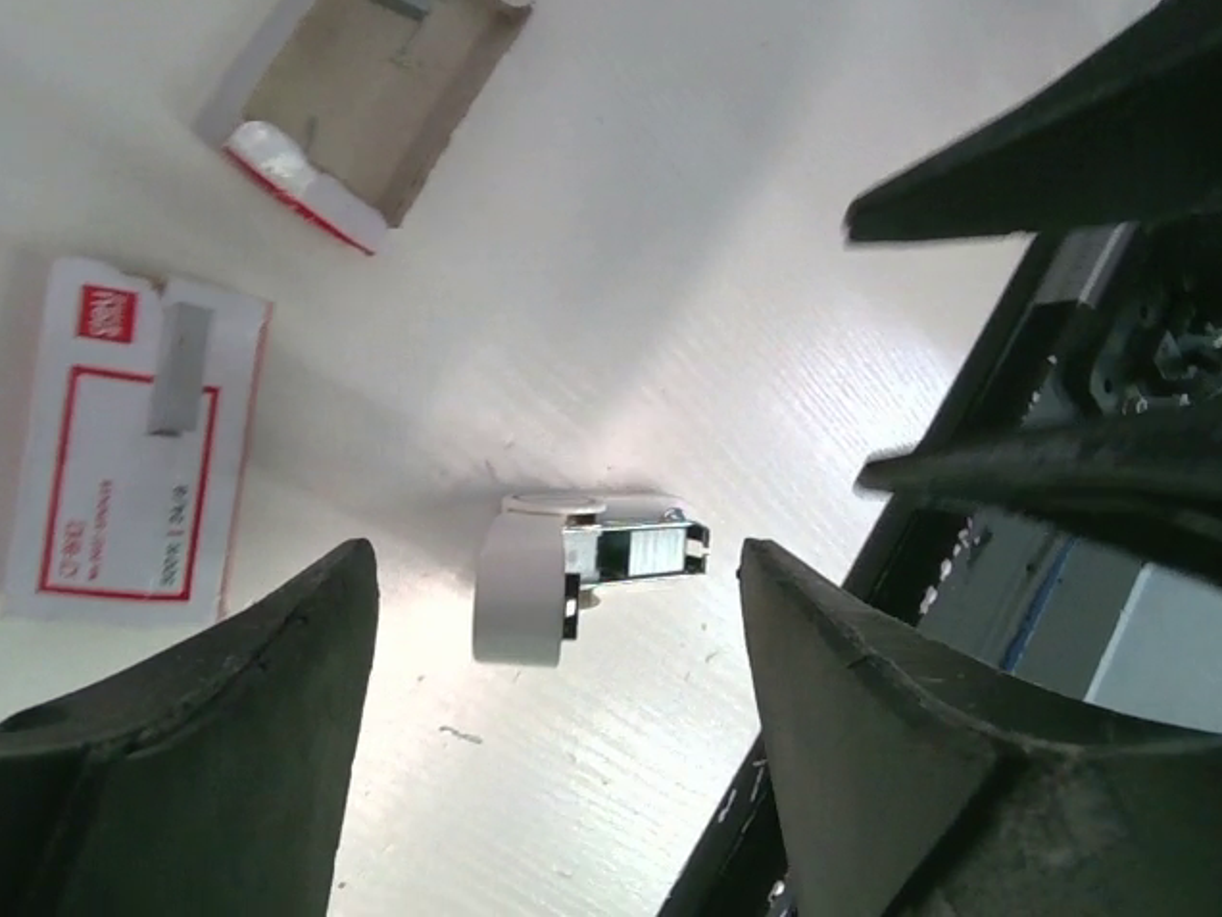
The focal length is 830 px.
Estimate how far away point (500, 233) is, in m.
0.21
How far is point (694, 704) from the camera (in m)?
0.25
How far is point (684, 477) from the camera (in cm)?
24.4
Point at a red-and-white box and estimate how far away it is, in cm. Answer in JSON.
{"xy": [125, 502], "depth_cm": 15.5}
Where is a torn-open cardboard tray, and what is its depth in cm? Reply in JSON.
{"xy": [358, 75], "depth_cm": 18.6}
